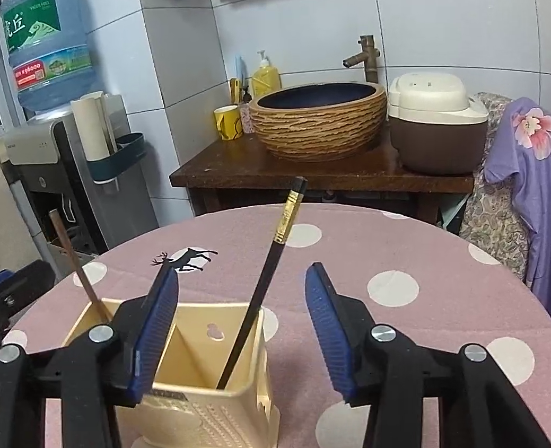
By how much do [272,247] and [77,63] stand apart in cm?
87.4

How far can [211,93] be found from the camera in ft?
3.46

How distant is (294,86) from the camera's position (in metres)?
1.00

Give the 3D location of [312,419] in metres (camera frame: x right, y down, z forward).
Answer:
(0.041, 0.193, 0.278)

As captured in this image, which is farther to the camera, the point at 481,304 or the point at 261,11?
the point at 261,11

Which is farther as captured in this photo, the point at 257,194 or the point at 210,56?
the point at 210,56

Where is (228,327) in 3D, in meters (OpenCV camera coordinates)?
(-0.033, 0.076, 0.228)

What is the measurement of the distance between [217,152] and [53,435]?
0.88 m

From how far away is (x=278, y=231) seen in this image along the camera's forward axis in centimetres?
19.8

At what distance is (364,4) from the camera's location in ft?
2.80

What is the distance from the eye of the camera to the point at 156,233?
616mm

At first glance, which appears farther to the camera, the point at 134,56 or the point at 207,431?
the point at 134,56

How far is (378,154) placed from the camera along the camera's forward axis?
78.8 centimetres

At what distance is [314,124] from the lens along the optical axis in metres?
0.71

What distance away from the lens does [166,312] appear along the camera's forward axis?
0.342ft

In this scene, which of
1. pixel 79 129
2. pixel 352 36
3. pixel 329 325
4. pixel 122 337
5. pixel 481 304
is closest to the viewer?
pixel 122 337

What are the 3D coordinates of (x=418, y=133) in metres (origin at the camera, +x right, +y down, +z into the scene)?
(0.292, -0.173, 0.594)

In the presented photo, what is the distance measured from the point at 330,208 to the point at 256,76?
66.2 centimetres

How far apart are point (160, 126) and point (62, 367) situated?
3.036ft

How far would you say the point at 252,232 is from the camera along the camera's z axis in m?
0.58

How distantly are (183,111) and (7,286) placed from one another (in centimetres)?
89.7

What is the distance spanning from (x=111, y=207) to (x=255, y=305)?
831 mm

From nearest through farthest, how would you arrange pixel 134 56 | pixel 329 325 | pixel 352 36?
1. pixel 329 325
2. pixel 134 56
3. pixel 352 36
